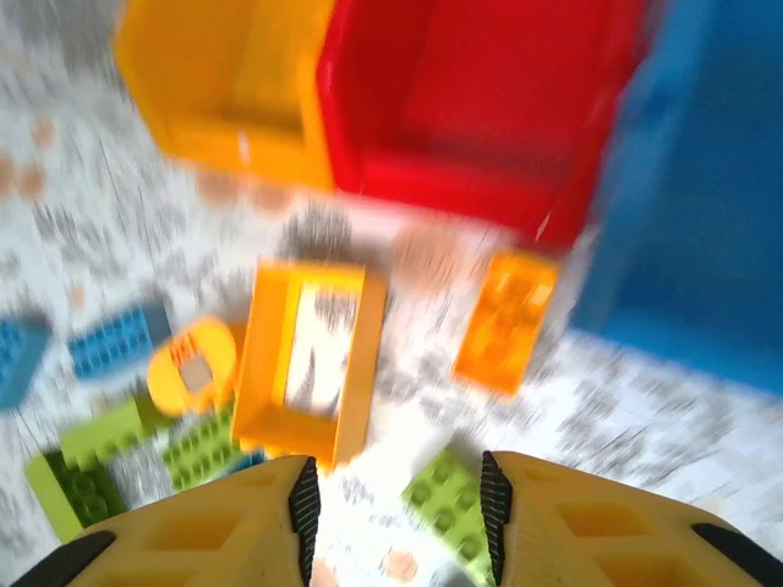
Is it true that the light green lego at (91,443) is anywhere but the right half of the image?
yes
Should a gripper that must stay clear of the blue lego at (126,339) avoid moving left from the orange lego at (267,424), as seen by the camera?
yes
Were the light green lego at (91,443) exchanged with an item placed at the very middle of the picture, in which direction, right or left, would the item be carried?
left
